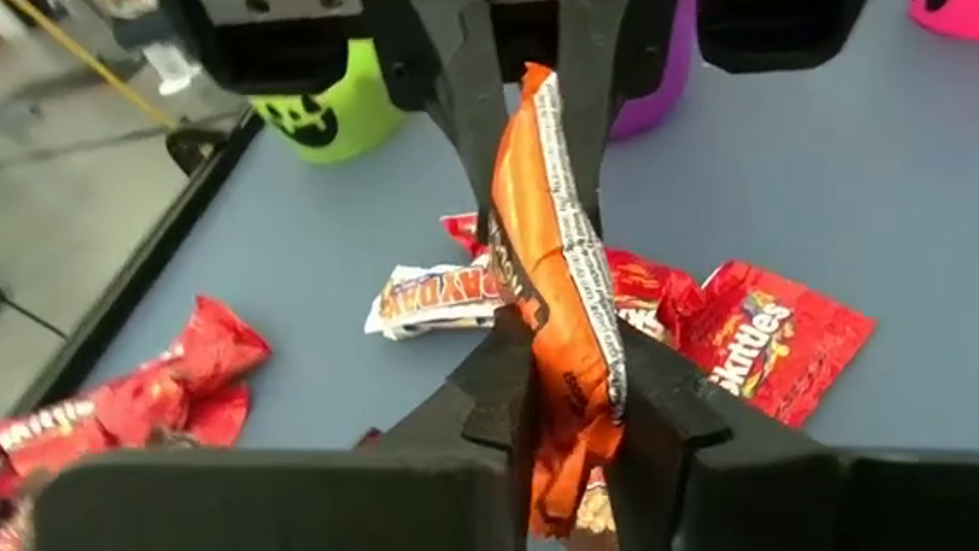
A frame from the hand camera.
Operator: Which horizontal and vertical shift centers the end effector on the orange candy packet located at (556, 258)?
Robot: To center the orange candy packet located at (556, 258) on the tool axis, the gripper moves 2 millimeters left and 22 millimeters up.
